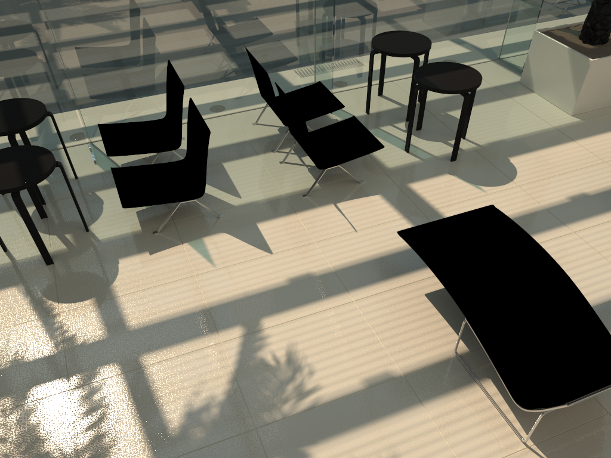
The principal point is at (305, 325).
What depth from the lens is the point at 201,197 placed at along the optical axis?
5.28 m

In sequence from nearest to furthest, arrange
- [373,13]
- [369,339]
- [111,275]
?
[369,339] → [111,275] → [373,13]

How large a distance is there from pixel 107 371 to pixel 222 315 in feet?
3.18

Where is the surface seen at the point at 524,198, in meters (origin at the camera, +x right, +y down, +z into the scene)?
(2.19, -1.27, 5.19)

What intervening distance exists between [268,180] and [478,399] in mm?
3171

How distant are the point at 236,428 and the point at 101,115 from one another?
4278 millimetres

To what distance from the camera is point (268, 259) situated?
4653 mm

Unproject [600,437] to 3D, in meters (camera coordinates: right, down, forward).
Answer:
(1.95, 0.74, 3.44)

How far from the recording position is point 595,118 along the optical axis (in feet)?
20.5

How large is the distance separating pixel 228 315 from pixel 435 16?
198 inches

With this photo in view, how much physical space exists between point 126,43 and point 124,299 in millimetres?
2985

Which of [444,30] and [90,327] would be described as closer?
[90,327]

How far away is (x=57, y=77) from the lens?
5.44 metres

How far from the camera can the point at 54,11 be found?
16.5 ft

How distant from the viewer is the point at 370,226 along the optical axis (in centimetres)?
494

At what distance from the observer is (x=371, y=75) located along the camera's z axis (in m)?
6.04

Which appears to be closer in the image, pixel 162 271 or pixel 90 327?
pixel 90 327

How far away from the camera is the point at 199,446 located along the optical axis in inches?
135

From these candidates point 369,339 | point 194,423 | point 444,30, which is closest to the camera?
point 194,423

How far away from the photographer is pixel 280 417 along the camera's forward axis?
357 cm

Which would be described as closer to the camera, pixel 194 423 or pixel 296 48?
pixel 194 423

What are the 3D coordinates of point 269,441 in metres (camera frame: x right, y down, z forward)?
(-0.24, 0.77, 3.45)

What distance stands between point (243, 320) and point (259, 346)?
0.30 metres
